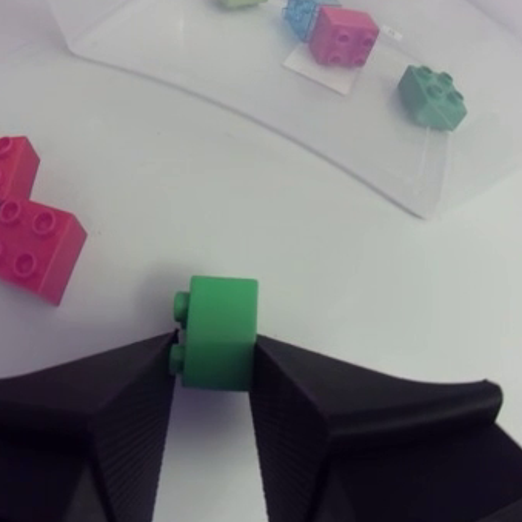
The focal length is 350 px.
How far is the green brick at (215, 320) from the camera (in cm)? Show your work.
Real span ≈ 3.2 cm
Endpoints: (209, 388), (219, 277)
Span in the image = √((219 - 209)² + (388 - 277)²) = 111 px
Depth = focal length × real span / span in the image = 350 × 3.2 / 111 = 10.1 cm
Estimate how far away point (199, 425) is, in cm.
11.1
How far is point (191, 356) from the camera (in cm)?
9.3
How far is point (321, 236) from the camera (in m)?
0.14
